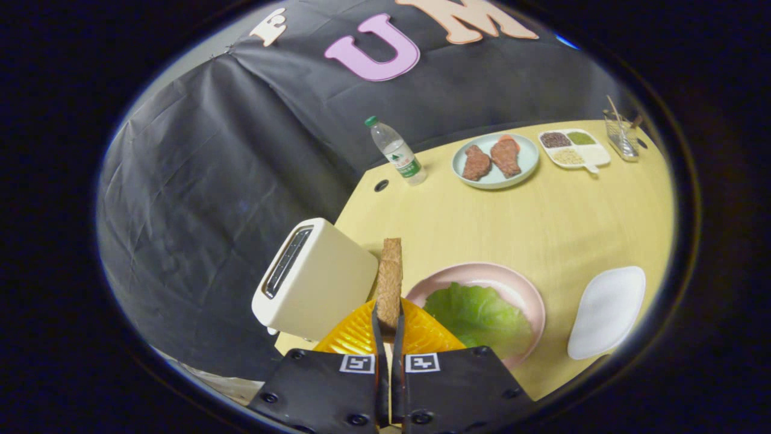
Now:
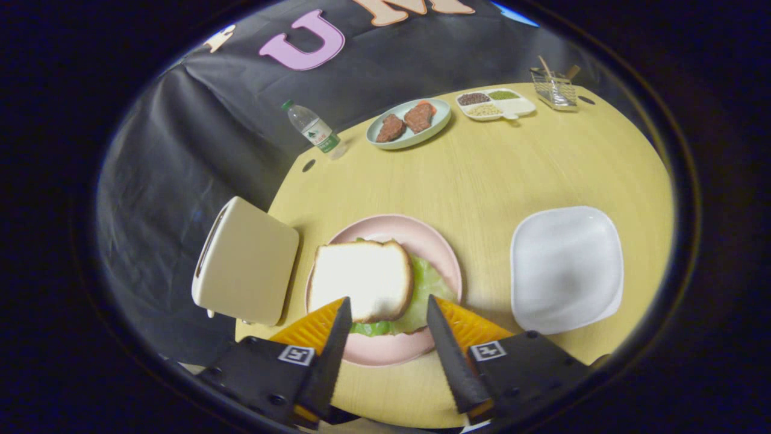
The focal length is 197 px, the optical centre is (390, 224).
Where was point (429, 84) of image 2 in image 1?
[503, 112]
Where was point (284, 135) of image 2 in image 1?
[352, 148]
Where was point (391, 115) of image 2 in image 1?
[474, 146]
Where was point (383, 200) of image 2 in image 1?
[474, 242]
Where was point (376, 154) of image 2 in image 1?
[461, 189]
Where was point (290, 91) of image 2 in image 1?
[362, 103]
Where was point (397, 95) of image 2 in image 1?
[472, 120]
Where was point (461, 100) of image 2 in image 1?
[544, 140]
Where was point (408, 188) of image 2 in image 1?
[500, 234]
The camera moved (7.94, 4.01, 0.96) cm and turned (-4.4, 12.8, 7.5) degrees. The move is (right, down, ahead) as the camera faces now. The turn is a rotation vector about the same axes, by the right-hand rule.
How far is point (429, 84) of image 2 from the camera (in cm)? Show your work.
In image 1: (503, 112)
Lens distortion: too large to triangulate
Estimated depth ~ 46.2 cm
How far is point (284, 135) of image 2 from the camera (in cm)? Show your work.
In image 1: (352, 148)
Lens distortion: too large to triangulate
Estimated depth ~ 65.3 cm
